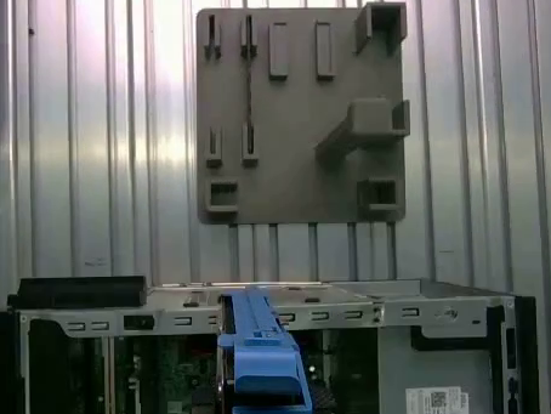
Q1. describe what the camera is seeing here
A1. An open computer-like metal chassis with a blue part sticking up over it sits on a ribbed silvery surface, with a grey moulded fixture plate beyond it.

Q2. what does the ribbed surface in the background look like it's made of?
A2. It looks like bare metal, probably aluminium.

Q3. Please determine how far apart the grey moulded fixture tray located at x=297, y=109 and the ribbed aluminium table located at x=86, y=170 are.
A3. 0.221 m.

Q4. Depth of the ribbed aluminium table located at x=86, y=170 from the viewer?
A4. 0.473 m.

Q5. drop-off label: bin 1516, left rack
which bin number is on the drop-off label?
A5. bin 1516

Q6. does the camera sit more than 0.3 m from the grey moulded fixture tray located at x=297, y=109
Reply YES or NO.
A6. YES.

